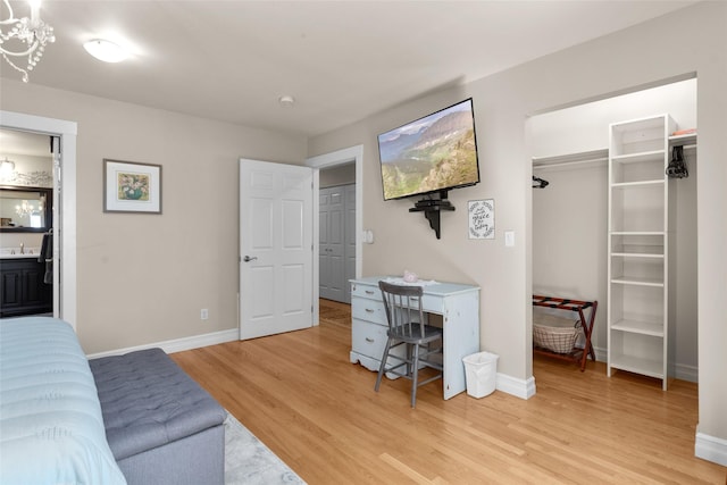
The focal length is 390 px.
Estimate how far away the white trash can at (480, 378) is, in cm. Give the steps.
Endpoints: (479, 351), (479, 398)
Real span ≈ 35.6 cm
Span in pixels = 398 - 351 = 47 px
Depth = focal length · real span / span in pixels = 390 · 35.6 / 47 = 295.4 cm
